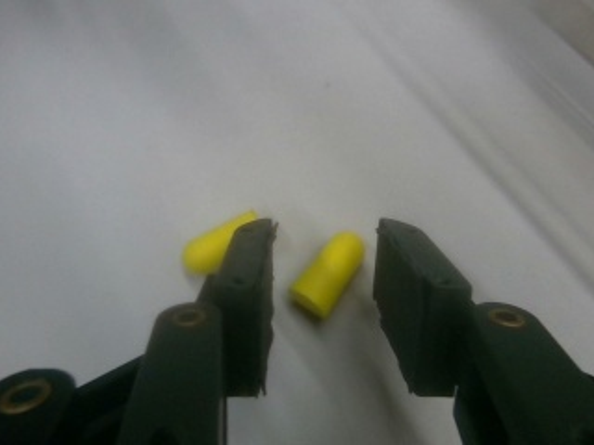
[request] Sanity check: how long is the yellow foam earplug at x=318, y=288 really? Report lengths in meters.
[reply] Roughly 0.025 m at its longest.
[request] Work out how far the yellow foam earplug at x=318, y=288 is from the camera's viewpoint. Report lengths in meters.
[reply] 0.105 m or so.
